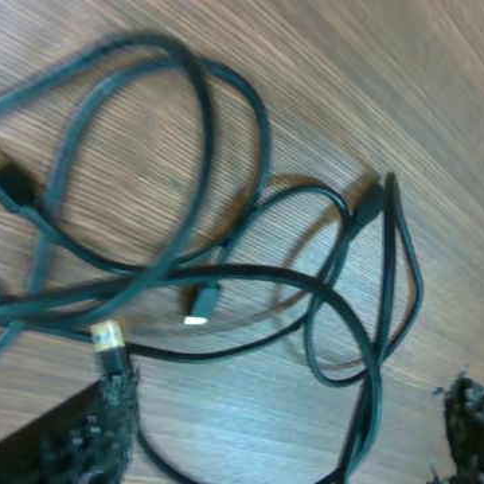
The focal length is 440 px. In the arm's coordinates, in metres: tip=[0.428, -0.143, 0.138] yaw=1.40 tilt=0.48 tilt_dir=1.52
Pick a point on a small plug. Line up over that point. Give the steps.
Small plug: pixel (8, 182)
Going straight down, the gripper lands at: (159, 203)
Offset right in the picture ≈ -0.061 m
Offset up in the picture ≈ 0.019 m
Picture right, in the arm's axes = (cos(yaw), sin(yaw)) = (cos(1.40), sin(1.40)) = (0.170, 0.985)
Picture up, in the arm's axes = (-sin(yaw), cos(yaw)) = (-0.985, 0.170)
Move = offset right · picture right + offset up · picture up = -0.061 · (0.170, 0.985) + 0.019 · (-0.985, 0.170) = (-0.029, -0.057) m
Goal = tip + move = (0.428, -0.143) + (-0.029, -0.057) = (0.399, -0.200) m
Distance to move = √((-0.029)² + (-0.057)²) = 0.064 m
Lined up already (within 0.02 m)? 0.064 ≥ 0.02, so no
